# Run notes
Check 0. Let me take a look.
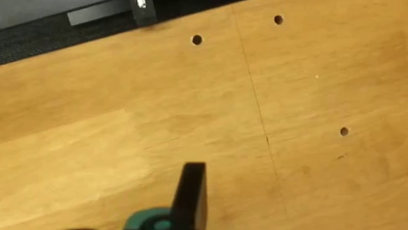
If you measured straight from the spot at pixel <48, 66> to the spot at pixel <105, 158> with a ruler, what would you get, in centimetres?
10.0
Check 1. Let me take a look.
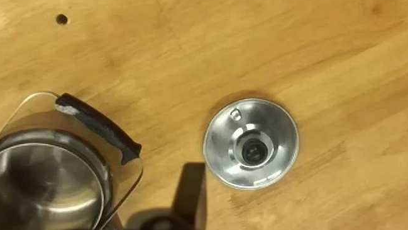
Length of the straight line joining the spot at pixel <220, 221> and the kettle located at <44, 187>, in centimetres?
17.6
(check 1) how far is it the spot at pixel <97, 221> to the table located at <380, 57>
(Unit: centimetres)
30.5
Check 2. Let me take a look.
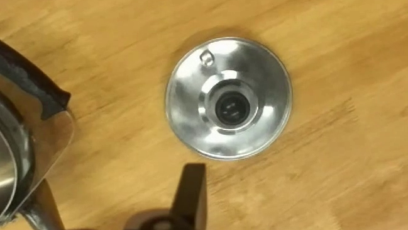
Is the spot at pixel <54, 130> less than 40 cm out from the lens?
Yes
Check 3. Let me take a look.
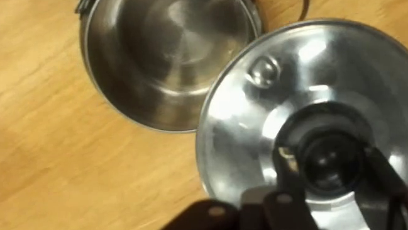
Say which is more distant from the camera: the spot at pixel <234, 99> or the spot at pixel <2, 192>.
spot at pixel <2, 192>
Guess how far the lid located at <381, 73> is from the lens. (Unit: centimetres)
16.8
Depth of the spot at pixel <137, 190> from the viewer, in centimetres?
38.2
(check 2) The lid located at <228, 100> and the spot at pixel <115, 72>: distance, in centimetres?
8.5
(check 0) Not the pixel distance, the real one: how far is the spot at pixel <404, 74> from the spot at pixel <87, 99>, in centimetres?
31.7
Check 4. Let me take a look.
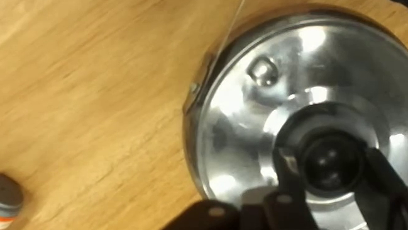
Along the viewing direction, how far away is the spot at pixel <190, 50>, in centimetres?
25.1
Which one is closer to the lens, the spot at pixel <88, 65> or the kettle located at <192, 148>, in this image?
kettle located at <192, 148>
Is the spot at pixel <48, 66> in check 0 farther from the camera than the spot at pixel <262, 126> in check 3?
Yes
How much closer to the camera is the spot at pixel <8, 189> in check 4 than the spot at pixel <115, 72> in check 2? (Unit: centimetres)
8.5
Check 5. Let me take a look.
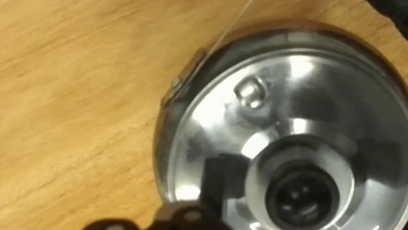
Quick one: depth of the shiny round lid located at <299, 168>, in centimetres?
14.7
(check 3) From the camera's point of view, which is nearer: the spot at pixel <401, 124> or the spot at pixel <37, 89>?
spot at pixel <401, 124>
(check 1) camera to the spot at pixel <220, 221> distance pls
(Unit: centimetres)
48.4
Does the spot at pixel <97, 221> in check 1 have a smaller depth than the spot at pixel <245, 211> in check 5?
No
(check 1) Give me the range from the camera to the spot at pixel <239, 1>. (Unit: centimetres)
42.0
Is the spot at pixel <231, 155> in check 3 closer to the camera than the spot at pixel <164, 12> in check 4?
Yes
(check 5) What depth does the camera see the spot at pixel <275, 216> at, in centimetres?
14.9
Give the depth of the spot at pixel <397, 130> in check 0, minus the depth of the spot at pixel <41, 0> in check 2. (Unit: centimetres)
14.0
